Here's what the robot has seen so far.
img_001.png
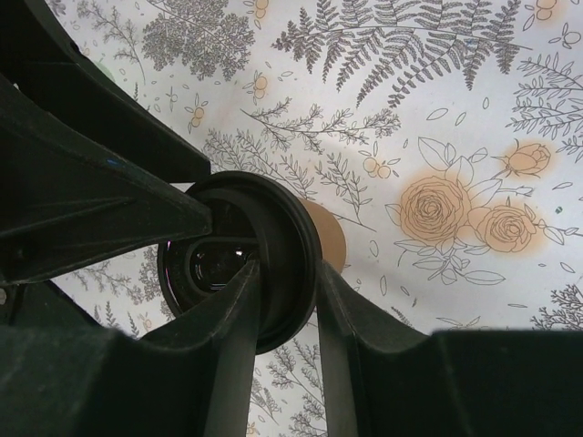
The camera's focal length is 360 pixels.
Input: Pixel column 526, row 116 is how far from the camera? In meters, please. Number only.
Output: 0.19
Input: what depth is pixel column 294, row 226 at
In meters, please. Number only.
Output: 0.16
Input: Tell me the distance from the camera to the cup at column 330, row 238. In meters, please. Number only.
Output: 0.24
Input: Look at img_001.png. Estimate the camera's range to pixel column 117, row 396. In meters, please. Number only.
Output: 0.03
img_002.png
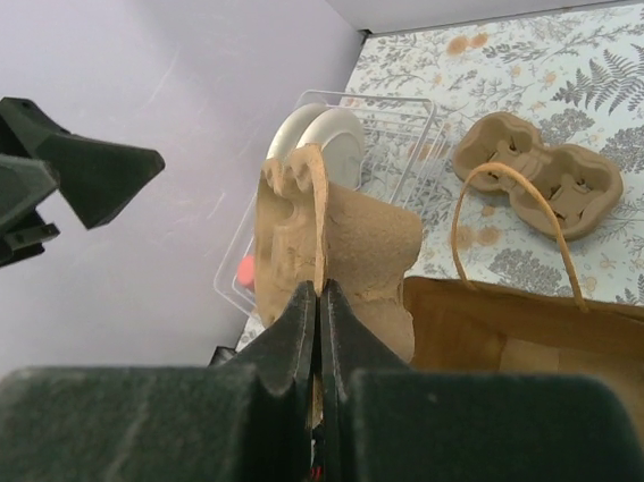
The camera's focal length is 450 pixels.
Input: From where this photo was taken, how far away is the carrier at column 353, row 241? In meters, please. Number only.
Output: 0.15
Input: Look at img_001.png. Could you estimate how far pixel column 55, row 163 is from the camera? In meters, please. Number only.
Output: 0.12
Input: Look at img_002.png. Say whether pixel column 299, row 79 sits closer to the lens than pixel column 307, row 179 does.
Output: no
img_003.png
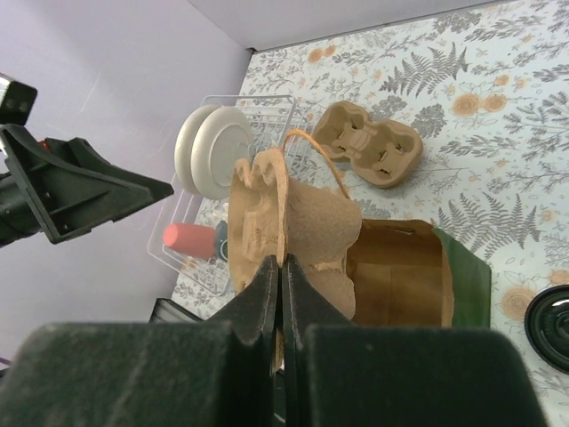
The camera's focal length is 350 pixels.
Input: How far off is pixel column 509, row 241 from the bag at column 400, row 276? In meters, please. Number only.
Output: 0.16
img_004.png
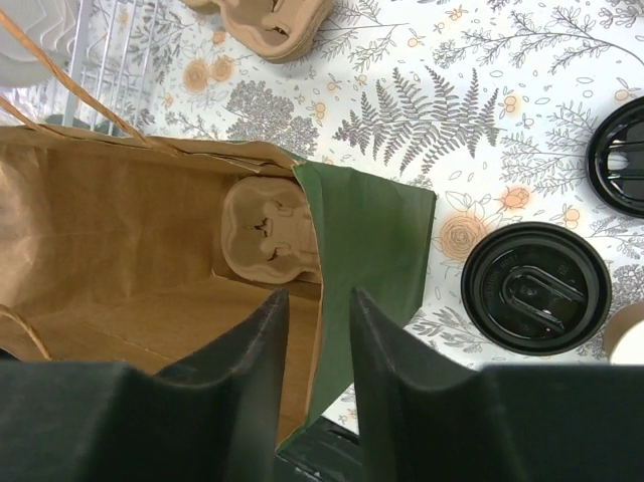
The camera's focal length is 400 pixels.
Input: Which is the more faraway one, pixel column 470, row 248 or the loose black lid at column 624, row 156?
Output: pixel column 470, row 248
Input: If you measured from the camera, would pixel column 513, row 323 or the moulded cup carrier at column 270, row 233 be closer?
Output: pixel column 513, row 323
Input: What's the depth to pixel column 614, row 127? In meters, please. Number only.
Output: 0.29
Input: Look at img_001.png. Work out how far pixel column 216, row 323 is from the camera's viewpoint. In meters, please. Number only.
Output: 0.08
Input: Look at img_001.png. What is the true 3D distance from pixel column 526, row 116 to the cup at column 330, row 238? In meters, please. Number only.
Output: 0.13
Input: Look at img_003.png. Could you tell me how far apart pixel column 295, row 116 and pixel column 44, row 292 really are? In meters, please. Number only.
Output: 0.66
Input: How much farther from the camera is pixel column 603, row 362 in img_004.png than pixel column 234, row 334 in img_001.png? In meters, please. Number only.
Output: 0.24
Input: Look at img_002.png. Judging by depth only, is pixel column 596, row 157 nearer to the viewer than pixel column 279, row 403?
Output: no
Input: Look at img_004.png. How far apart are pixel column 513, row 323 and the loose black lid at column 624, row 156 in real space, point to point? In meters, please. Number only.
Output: 0.17
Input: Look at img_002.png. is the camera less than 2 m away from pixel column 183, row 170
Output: yes
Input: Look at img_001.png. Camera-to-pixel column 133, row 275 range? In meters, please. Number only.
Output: 0.33
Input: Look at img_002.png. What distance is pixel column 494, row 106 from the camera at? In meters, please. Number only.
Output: 0.67
